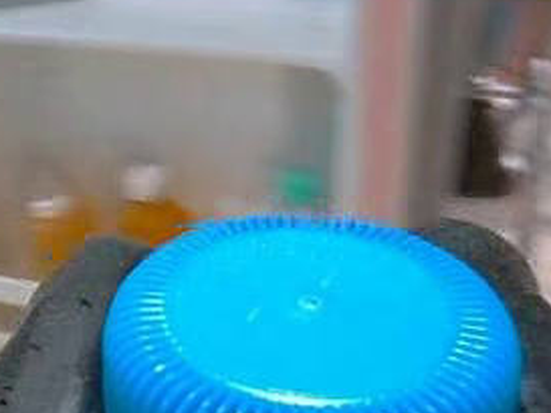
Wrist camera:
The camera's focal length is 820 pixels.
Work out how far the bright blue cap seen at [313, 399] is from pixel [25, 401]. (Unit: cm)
2.3 centimetres

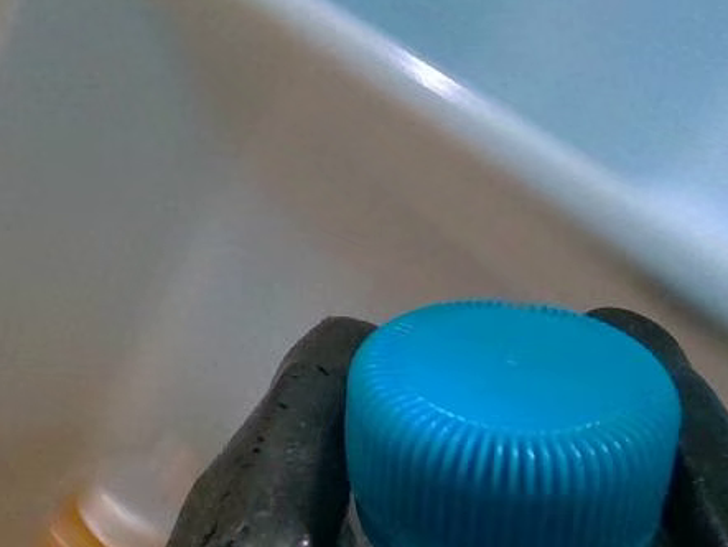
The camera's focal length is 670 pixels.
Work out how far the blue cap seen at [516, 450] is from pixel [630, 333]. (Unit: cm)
3.1 centimetres

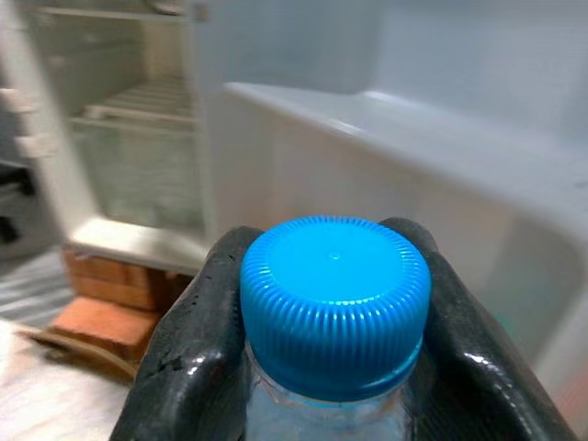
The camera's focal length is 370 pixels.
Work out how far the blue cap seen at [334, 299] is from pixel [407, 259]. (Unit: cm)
1.7 centimetres

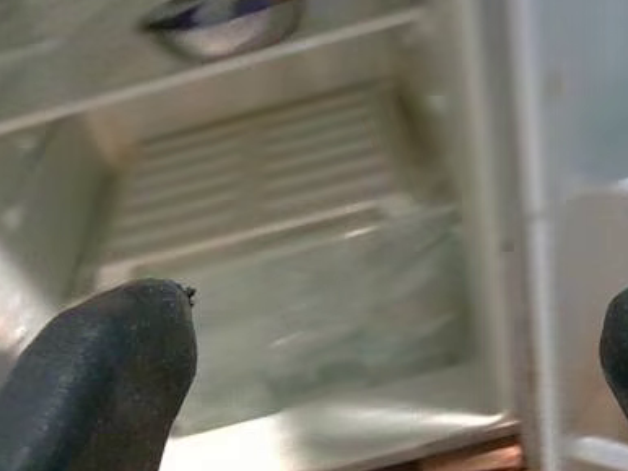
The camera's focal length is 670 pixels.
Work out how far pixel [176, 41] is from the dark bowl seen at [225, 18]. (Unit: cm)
4.2 centimetres

